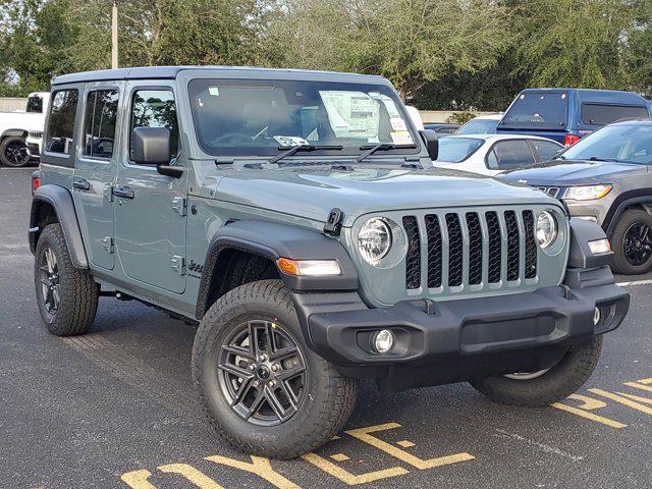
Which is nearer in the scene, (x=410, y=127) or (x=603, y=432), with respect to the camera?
(x=603, y=432)

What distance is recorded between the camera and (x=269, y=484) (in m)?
4.39

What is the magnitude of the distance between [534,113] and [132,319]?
1193 cm

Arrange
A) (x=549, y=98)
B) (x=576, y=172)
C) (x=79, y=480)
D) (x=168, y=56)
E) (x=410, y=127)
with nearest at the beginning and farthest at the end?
(x=79, y=480), (x=410, y=127), (x=576, y=172), (x=549, y=98), (x=168, y=56)

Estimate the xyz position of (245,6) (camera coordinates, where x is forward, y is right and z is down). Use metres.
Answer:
(38.12, -3.13, -9.20)

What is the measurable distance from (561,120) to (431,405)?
42.6 feet

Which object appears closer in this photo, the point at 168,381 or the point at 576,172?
the point at 168,381

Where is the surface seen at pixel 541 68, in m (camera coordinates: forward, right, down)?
(42.53, 9.30, -7.58)

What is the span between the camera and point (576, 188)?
396 inches

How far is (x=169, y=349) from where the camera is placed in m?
6.83

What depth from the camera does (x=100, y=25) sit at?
3794cm

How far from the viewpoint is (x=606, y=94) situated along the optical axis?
18.4 metres

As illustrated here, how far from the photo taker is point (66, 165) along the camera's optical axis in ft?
23.0

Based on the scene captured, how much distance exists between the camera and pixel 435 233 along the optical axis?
455 cm

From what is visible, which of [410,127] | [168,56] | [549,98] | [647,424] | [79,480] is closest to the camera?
[79,480]

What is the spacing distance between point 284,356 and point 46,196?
3208 mm

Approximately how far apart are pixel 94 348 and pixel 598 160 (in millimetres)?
6405

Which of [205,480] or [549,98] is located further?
[549,98]

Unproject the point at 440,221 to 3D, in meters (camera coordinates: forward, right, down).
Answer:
(4.54, 0.53, -0.11)

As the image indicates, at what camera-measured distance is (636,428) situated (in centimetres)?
524

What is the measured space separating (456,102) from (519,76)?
3.95m

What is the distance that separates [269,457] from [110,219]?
2315 millimetres

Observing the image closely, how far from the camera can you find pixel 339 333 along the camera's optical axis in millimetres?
4168
